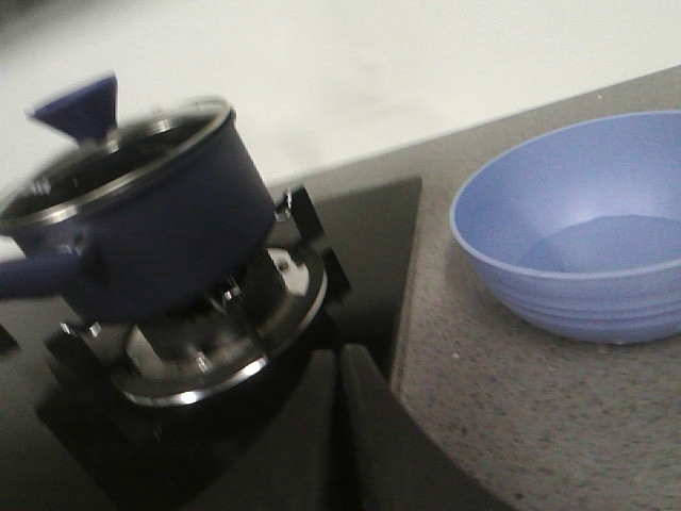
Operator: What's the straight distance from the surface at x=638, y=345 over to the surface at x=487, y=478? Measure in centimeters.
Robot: around 10 centimetres
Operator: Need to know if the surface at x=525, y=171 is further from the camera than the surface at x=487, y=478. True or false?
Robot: true
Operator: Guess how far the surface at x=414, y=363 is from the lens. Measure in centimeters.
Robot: around 30 centimetres
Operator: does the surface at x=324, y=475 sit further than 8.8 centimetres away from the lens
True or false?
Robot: false
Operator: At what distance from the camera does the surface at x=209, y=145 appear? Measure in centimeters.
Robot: around 31 centimetres
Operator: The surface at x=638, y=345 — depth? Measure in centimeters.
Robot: around 26 centimetres
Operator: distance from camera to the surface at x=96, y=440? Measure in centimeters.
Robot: around 34 centimetres
